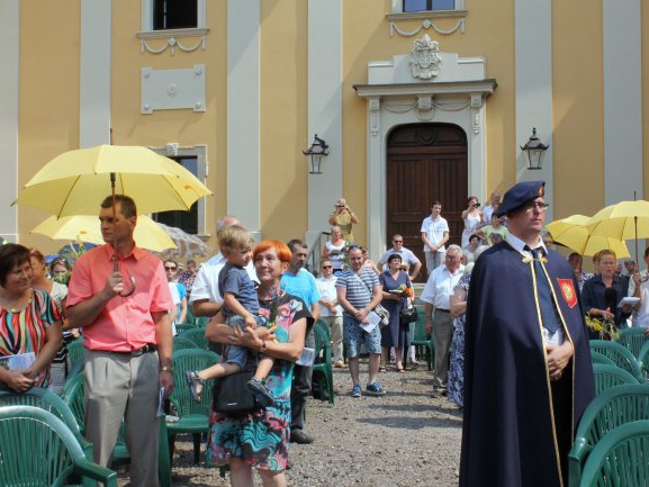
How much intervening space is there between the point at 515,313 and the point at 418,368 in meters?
9.82

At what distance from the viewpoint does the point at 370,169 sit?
1916 centimetres

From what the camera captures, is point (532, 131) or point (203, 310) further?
point (532, 131)

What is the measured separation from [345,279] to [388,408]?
76.0 inches

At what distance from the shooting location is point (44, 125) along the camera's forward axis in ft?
67.9

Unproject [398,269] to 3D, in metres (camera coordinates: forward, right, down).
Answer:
(13.70, 1.04, 0.36)

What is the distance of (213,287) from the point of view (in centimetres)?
737

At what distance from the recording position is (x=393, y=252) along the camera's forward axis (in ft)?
50.9

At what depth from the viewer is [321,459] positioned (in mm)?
8133

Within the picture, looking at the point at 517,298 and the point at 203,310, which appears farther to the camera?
the point at 203,310

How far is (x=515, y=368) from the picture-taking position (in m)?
4.63

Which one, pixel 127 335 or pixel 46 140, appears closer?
pixel 127 335

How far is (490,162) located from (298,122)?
388 cm

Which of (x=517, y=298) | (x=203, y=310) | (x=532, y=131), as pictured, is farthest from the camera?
(x=532, y=131)

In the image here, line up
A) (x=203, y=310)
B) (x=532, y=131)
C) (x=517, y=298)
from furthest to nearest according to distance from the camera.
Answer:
1. (x=532, y=131)
2. (x=203, y=310)
3. (x=517, y=298)

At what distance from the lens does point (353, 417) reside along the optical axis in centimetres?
1018

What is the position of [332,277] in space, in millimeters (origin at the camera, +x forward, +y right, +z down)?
(13679, 110, 470)

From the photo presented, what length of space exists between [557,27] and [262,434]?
49.7 feet

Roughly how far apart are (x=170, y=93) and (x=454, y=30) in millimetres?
5887

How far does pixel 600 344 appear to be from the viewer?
726cm

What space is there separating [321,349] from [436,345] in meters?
1.74

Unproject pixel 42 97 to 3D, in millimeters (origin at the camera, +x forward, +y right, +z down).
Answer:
(20693, -5938, -3076)

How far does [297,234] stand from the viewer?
63.7 ft
